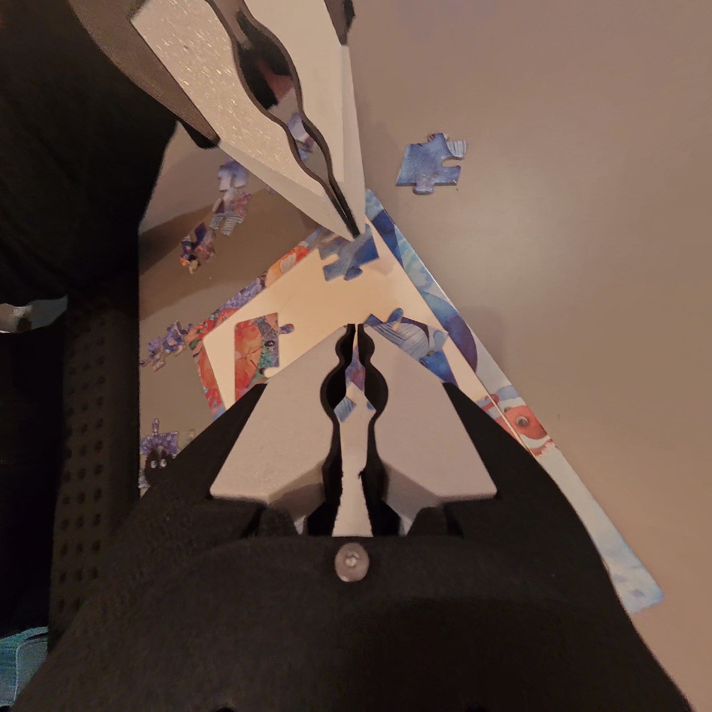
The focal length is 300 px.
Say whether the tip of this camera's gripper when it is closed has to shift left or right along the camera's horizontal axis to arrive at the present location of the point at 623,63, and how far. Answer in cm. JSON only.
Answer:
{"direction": "right", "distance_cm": 16.6}

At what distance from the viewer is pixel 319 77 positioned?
111 millimetres

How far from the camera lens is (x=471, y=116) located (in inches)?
8.61

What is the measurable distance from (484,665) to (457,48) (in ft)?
1.139

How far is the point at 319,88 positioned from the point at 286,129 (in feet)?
0.061

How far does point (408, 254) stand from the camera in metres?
0.219

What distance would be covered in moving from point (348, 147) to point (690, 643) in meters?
0.264

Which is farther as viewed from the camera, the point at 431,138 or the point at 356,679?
the point at 431,138

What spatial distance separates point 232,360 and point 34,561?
0.265m

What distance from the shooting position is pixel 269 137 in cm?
11.8

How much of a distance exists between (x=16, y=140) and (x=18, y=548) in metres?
0.331

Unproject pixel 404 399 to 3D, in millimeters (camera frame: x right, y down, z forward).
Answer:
(14, 13, 89)

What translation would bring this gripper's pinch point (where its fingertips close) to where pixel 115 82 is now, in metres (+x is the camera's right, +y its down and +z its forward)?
(-0.163, -0.169, 0.049)

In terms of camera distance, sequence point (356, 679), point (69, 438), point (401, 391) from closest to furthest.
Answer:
point (356, 679) < point (401, 391) < point (69, 438)

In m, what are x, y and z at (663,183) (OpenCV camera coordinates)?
(0.172, -0.097, 0.167)

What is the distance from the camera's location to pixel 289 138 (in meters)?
0.119

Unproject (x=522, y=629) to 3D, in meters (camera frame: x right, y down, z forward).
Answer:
(0.024, 0.039, 0.043)

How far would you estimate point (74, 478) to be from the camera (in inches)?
11.32

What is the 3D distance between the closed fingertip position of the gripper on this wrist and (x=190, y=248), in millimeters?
259

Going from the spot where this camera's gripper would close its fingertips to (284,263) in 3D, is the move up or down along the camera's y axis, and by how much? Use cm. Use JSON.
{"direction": "up", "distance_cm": 6.7}

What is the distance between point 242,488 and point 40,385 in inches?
15.31

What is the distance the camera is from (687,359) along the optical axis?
5.93 inches

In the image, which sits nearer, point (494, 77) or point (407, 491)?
point (407, 491)

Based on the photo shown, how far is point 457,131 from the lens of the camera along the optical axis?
0.221 m

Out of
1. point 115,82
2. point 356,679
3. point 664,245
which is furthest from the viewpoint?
point 115,82

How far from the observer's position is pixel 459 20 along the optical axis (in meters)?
0.237

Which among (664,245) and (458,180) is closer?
(664,245)
